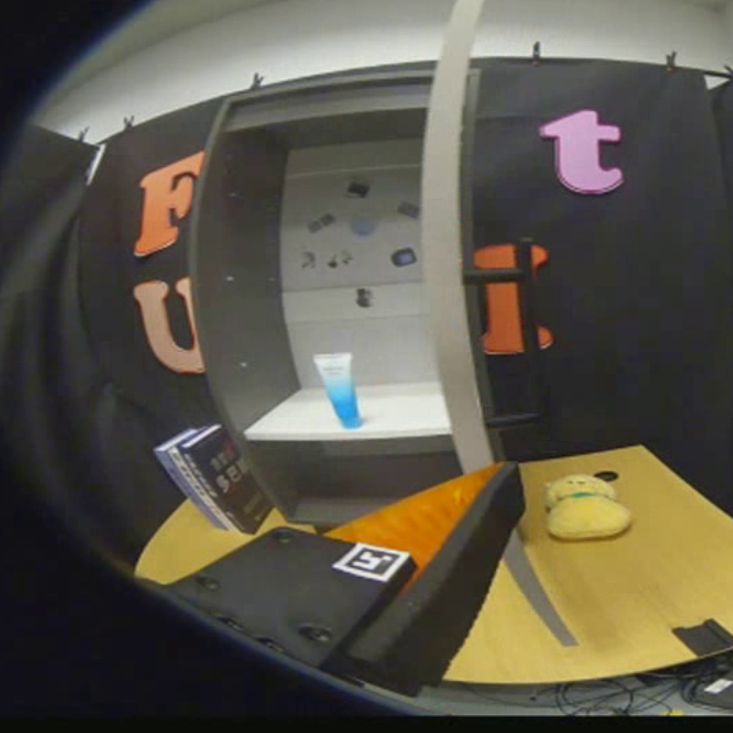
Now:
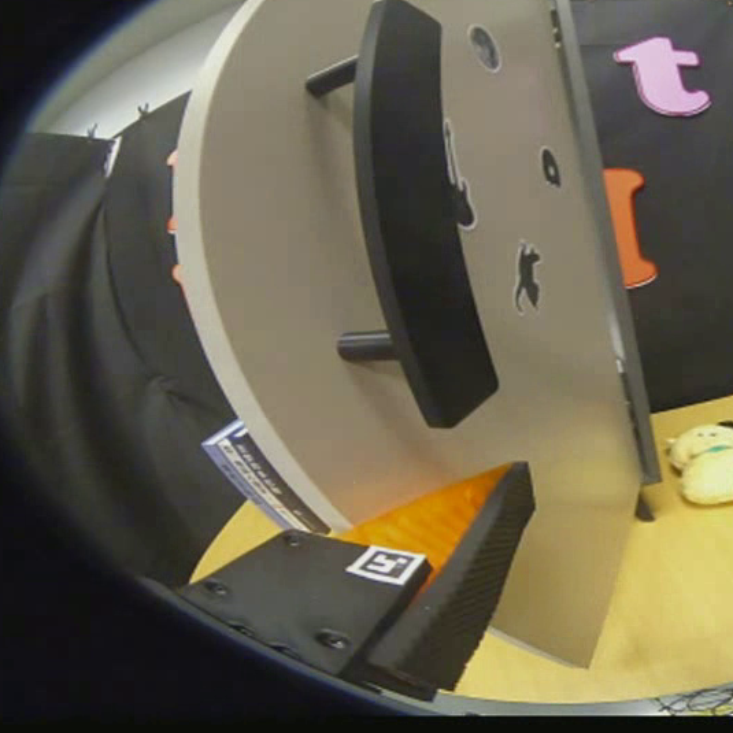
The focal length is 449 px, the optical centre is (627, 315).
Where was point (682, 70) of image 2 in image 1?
[602, 146]
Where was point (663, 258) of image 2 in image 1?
[559, 327]
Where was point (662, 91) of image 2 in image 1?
[578, 168]
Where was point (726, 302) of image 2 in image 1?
[614, 367]
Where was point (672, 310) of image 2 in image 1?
[563, 372]
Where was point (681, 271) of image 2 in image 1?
[574, 338]
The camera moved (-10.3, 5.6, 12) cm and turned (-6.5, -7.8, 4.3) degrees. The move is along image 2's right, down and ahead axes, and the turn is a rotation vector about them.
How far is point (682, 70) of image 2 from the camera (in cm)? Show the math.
Same point in image 1: (602, 146)
Lens distortion: too large to triangulate
Depth by eye ~ 100.8 cm
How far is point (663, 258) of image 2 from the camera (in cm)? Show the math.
Same point in image 1: (559, 327)
Lens distortion: too large to triangulate
Depth by eye ~ 101.5 cm
